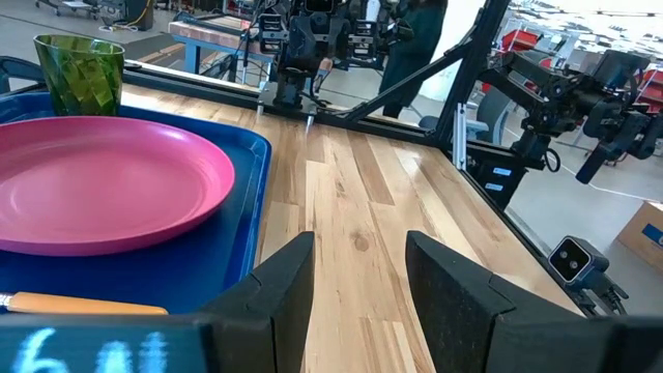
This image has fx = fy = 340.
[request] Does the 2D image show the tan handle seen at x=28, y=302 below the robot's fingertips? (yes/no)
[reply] yes
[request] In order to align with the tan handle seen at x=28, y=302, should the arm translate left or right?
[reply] left
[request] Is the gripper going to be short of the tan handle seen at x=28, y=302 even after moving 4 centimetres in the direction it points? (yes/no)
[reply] yes
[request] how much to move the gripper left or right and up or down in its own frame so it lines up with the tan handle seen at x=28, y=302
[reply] 21.3 centimetres to the left / 9.0 centimetres down
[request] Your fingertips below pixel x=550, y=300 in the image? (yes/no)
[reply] no
